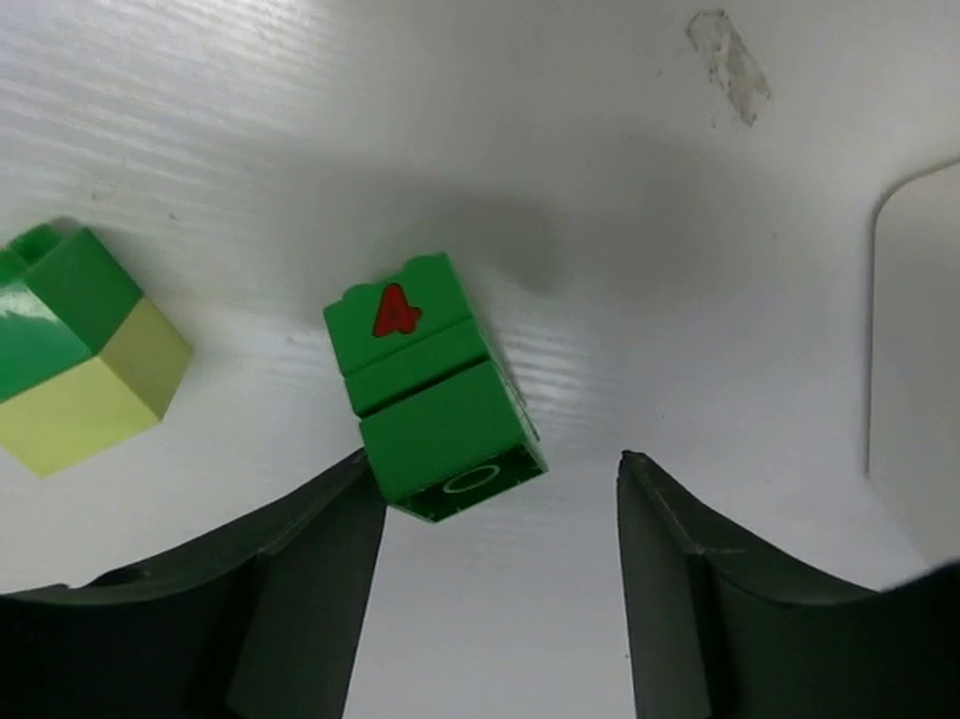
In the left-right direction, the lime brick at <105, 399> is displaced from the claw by 3 in left.
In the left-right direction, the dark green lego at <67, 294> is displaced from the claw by 3 in left.
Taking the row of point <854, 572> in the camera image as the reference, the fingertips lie above it.
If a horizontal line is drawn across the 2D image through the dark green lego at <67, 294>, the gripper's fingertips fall below it.
